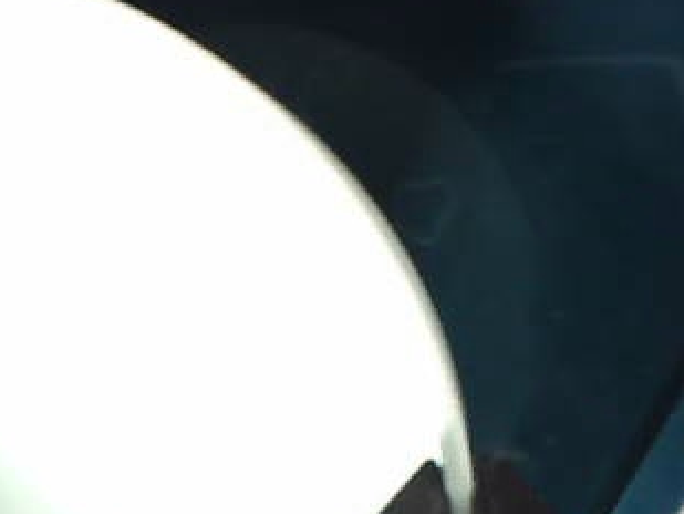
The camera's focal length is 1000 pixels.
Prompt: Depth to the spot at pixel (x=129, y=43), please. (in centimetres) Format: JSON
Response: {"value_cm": 12.7}

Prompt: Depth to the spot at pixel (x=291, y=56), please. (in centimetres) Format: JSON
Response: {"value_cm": 16.8}

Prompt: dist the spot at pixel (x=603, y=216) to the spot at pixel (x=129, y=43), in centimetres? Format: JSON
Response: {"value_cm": 7.8}

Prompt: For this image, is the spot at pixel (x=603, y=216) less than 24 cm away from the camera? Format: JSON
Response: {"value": true}

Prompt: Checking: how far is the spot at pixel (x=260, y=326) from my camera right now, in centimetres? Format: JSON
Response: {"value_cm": 15.7}

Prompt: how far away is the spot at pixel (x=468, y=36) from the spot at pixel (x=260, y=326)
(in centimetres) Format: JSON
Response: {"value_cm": 5.7}

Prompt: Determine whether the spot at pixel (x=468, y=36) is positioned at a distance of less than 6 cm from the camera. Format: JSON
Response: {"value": false}

